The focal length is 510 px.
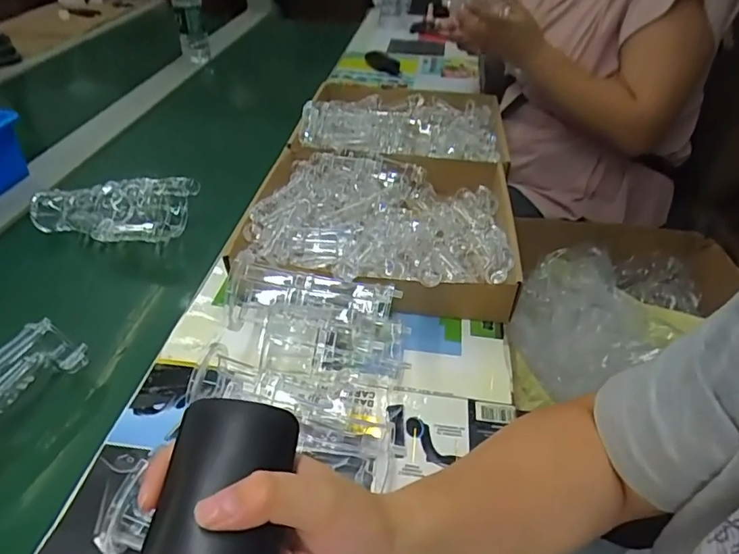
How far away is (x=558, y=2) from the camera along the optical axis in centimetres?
79.6

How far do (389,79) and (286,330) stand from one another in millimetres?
845

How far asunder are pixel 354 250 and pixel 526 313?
348mm

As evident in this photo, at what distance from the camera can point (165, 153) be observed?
5.161 feet

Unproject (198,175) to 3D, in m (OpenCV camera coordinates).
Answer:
(-0.561, -0.331, 1.675)

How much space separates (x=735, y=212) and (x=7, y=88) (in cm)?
195.6

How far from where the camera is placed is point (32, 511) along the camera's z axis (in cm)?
44.5

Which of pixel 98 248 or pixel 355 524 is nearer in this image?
pixel 355 524

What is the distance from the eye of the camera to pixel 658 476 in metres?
0.32

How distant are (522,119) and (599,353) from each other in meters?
0.47

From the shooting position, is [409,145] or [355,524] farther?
[409,145]

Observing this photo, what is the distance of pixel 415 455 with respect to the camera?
1.368 feet

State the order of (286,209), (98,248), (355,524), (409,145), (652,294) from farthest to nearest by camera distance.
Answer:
(652,294)
(409,145)
(98,248)
(286,209)
(355,524)

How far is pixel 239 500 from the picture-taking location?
20.9 centimetres

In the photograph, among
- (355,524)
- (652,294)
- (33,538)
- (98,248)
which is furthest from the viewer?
(652,294)

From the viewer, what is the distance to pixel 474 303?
0.52m

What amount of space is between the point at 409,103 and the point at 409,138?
0.19 meters

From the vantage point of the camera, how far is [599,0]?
737mm

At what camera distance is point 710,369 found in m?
0.29

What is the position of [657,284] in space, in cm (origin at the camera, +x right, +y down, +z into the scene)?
(47.4, 1.2, 84.1)

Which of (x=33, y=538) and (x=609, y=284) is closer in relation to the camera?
(x=33, y=538)

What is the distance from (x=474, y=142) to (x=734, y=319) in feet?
1.75

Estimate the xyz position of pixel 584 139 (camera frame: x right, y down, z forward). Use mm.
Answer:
(363, -232, 862)
